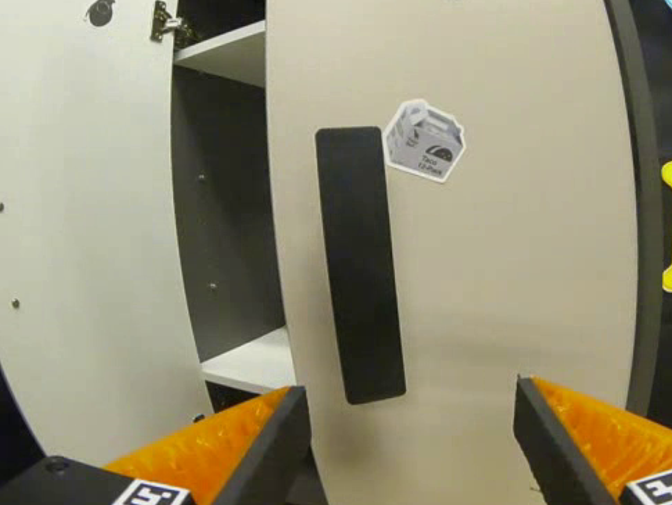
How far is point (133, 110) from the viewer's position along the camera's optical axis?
43.4 cm

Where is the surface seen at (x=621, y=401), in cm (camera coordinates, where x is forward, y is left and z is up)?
(28.5, -22.0, -14.7)

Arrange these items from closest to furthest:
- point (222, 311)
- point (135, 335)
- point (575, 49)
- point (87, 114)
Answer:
point (575, 49), point (87, 114), point (135, 335), point (222, 311)

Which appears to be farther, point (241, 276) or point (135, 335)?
point (241, 276)

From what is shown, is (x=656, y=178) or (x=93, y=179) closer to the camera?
(x=656, y=178)

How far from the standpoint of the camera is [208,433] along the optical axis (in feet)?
0.39

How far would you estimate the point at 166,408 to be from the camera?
1.590 ft

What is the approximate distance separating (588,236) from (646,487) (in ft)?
0.83

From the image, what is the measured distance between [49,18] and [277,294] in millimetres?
532

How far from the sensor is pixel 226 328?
59.0 centimetres

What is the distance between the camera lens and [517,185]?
287 mm

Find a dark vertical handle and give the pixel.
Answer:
(360, 285)

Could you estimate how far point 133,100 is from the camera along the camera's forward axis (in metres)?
0.43

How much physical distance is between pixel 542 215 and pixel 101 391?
46.0 cm

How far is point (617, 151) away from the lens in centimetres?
25.8

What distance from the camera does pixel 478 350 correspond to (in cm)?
31.7

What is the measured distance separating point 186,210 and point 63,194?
0.17m

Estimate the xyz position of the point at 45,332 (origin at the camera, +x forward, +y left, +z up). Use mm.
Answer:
(349, 277, -96)
